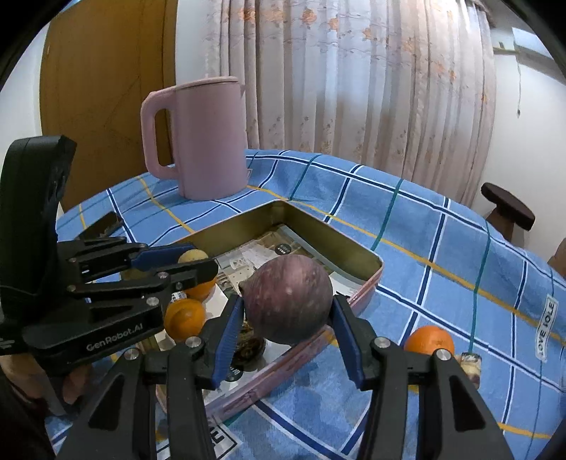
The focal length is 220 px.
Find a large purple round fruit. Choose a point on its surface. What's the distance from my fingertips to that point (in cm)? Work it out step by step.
Where the fingertips would meet: pixel (287, 303), depth ≈ 12.9 cm
Large purple round fruit: pixel (287, 297), depth ≈ 9.7 cm
Forward = object depth − fingertip depth = 9.7 − 12.9 = -3.2 cm
Right of the fingertips ≈ 0.0 cm
Down from the fingertips ≈ -1.2 cm
Straight-line distance = √(forward² + right² + down²) = √((-3.2)² + 0.0² + (-1.2)²) = 3.4 cm
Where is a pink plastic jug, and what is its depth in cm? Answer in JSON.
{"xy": [205, 109], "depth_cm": 27.7}
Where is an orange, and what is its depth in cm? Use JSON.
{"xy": [427, 339], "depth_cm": 12.7}
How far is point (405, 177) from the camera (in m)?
1.238
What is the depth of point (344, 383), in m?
0.135
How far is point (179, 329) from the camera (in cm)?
14.2
